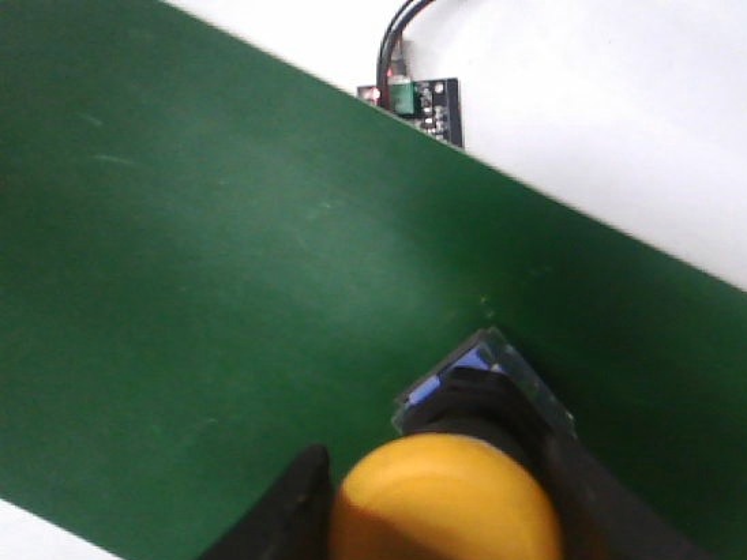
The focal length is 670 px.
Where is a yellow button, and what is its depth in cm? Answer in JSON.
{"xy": [446, 559], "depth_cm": 9.1}
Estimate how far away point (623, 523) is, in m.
0.084
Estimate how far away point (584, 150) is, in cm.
23.2
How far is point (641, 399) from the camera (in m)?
0.175
